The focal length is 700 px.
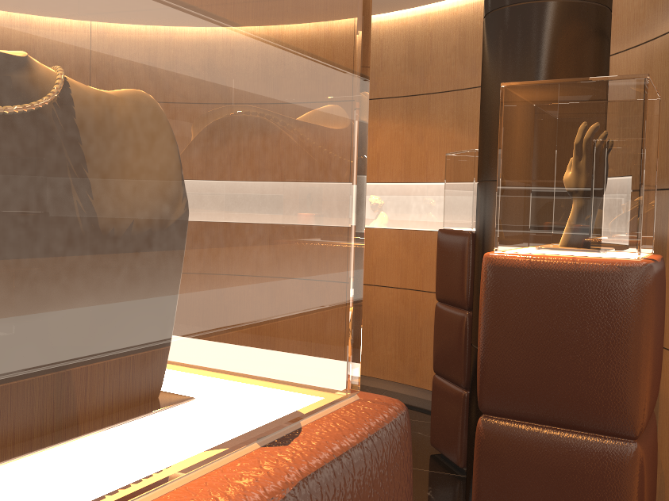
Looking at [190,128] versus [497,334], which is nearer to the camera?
[190,128]

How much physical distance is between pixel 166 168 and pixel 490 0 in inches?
138

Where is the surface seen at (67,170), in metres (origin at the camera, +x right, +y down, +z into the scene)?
(-0.09, -0.03, 0.23)

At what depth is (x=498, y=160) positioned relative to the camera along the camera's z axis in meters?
2.09

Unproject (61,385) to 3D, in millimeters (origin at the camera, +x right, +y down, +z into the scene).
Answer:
(-92, 46, 238)

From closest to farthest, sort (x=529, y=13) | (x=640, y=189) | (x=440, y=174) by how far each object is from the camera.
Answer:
(x=640, y=189)
(x=529, y=13)
(x=440, y=174)

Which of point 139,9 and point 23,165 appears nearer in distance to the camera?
point 23,165

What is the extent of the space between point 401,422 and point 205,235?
20 cm

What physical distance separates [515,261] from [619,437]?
550 mm

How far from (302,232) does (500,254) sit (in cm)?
178

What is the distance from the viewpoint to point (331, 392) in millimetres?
408

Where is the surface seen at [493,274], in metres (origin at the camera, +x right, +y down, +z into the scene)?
(0.47, 0.07, 2.08)

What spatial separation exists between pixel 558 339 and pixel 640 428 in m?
0.31

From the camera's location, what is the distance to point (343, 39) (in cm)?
40

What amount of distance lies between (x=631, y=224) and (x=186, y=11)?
1.86 metres

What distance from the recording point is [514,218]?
207 centimetres

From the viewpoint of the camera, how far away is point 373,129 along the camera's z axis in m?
6.27

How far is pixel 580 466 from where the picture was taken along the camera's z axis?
1.98 metres

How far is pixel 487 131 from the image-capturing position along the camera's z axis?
3479mm

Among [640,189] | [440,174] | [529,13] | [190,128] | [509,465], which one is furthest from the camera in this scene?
[440,174]

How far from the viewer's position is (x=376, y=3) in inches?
227

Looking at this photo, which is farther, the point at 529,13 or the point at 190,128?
the point at 529,13

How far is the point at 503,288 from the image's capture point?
81.0 inches
